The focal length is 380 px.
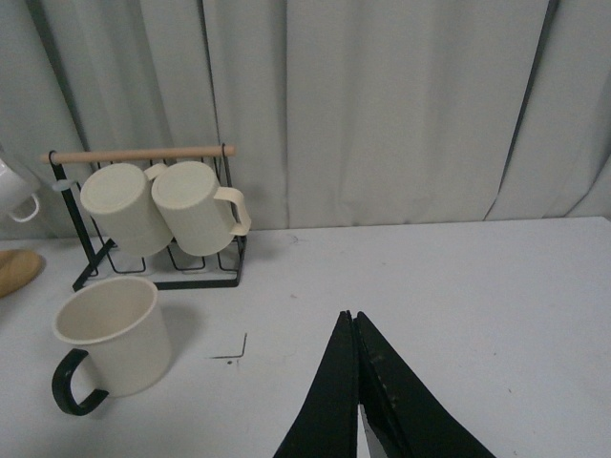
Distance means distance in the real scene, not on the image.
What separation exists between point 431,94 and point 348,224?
0.240m

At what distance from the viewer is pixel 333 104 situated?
0.508m

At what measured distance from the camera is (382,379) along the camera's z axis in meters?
0.072

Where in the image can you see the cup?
[110,334]

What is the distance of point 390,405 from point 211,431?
335mm

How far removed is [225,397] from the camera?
14.81 inches

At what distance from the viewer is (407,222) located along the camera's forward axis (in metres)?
0.650

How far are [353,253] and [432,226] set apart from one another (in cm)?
16.0

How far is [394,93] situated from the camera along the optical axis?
0.508 metres

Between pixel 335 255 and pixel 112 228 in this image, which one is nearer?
pixel 112 228

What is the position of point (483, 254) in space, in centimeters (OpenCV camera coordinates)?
(26.9, 3.1, 57.4)

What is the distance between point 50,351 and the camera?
1.420 ft

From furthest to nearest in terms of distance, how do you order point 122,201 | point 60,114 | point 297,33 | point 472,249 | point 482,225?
point 482,225 → point 472,249 → point 60,114 → point 297,33 → point 122,201

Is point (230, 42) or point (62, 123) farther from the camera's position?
point (62, 123)

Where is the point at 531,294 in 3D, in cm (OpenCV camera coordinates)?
(29.5, 8.0, 49.4)

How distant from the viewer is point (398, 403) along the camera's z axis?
0.066 meters

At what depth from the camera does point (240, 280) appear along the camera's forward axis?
21.05 inches

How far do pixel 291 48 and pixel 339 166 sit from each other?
17.9cm
